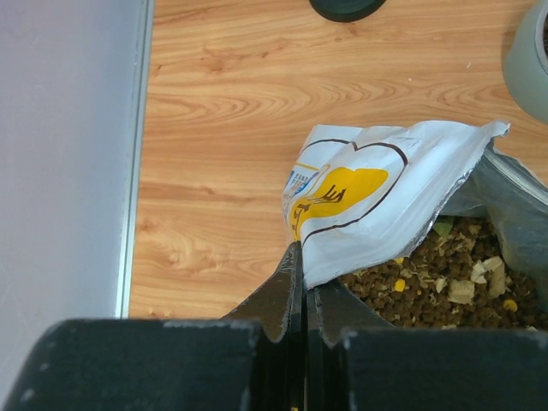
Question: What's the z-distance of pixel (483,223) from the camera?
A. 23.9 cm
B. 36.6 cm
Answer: A

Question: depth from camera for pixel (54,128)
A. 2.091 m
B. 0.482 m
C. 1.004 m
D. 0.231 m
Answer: B

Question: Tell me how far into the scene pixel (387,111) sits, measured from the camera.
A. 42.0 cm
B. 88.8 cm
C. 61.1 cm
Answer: A

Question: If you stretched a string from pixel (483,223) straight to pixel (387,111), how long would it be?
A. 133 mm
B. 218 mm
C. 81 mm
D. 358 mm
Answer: B

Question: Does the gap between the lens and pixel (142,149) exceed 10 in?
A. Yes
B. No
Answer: A

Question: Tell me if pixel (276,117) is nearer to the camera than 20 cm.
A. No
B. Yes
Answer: A

